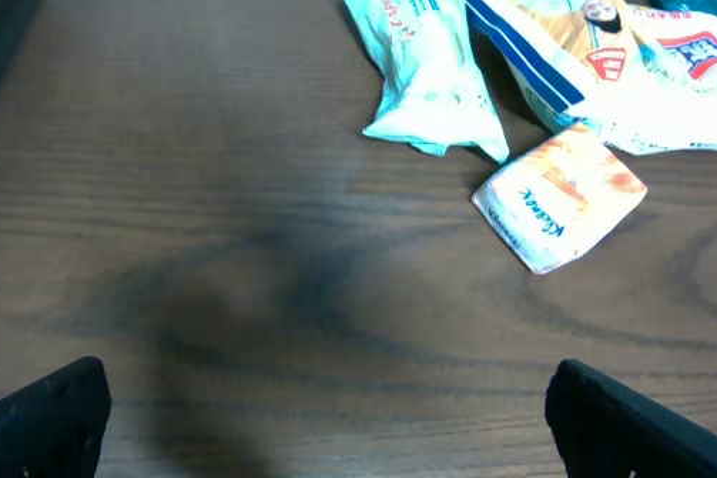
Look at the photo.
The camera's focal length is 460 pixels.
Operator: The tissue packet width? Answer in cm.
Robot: 7.5cm.
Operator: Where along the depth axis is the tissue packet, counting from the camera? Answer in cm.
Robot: 23.5cm.
